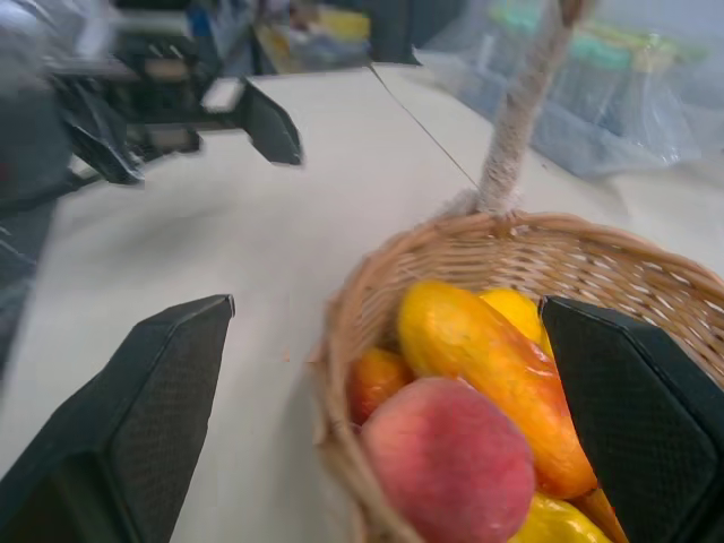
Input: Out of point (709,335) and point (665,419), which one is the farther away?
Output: Point (709,335).
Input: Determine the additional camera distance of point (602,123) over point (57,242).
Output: Around 0.130 m.
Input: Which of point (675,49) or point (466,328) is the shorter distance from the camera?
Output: Point (466,328).
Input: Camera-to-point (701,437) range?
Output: Around 0.057 m.
